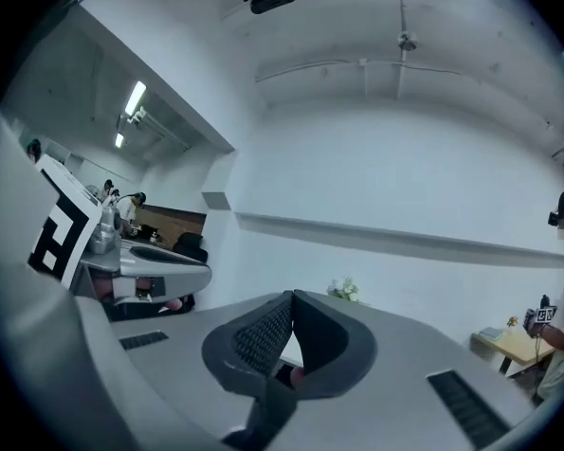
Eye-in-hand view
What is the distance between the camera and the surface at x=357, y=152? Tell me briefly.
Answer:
About 98.3 centimetres.
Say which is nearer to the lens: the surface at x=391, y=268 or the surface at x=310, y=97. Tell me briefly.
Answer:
The surface at x=391, y=268 is nearer the lens.
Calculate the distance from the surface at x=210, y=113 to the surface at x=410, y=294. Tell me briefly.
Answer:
Close to 213.7 centimetres.
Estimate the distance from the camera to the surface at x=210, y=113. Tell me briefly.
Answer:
I'd estimate 100.2 centimetres.
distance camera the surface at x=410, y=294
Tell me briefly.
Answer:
It's about 71.2 centimetres away.
